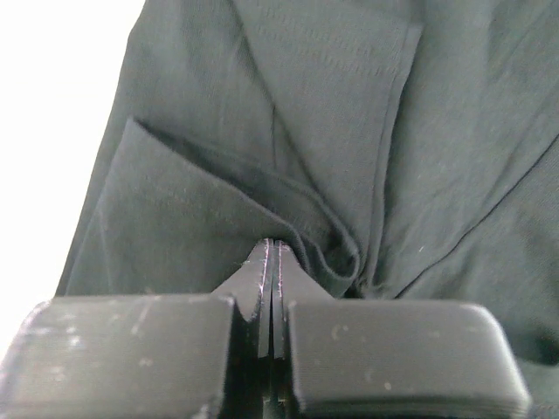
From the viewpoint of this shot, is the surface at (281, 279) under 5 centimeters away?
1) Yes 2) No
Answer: 2
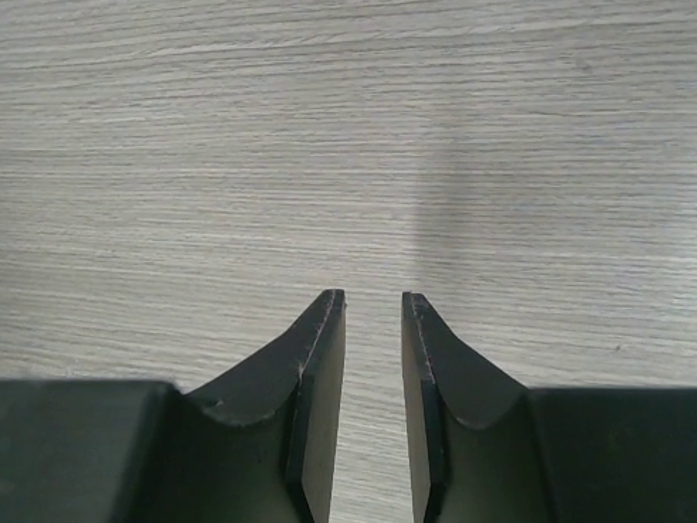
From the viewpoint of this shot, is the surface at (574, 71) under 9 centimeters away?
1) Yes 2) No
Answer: 2
